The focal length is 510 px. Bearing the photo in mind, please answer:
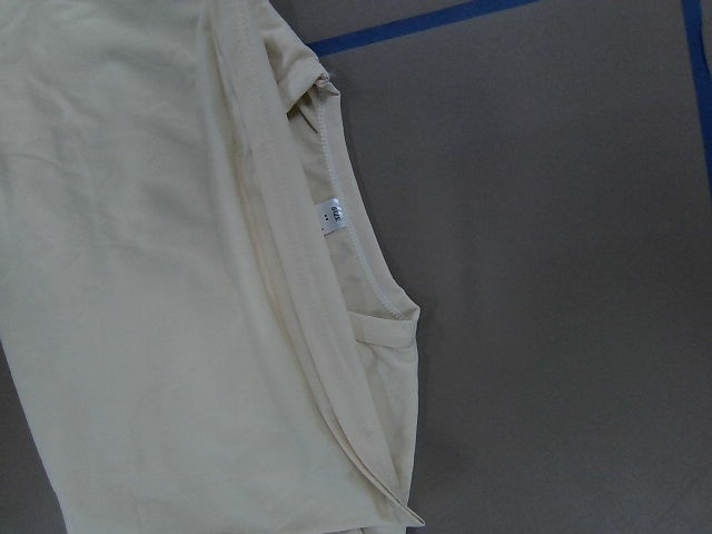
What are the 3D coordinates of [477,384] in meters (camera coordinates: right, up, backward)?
(0.079, -0.078, -0.337)

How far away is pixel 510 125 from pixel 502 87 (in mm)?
24

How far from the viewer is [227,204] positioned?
352 mm

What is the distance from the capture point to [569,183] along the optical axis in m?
0.321

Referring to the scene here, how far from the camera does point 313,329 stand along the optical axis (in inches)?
13.72

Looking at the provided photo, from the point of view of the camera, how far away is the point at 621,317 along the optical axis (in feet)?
1.053

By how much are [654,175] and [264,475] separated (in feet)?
1.053

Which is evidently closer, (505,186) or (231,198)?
(505,186)

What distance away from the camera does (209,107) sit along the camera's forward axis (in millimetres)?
348

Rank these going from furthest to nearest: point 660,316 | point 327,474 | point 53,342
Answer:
point 53,342 → point 327,474 → point 660,316

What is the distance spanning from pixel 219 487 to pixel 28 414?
0.161 meters

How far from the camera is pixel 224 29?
33.9 cm

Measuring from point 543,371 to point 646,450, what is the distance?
8.0cm

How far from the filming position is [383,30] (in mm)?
330

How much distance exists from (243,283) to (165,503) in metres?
0.170

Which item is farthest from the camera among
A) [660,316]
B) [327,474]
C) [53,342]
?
[53,342]

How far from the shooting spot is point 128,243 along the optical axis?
366 millimetres

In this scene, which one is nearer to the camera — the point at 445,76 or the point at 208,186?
the point at 445,76

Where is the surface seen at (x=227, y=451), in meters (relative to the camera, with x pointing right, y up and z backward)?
(-0.091, -0.131, -0.362)

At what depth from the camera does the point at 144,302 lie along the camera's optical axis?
14.44 inches

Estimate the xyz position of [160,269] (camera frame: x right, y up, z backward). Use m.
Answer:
(-0.139, -0.003, -0.364)

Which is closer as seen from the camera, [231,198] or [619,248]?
[619,248]

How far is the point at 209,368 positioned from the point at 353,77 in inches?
8.72
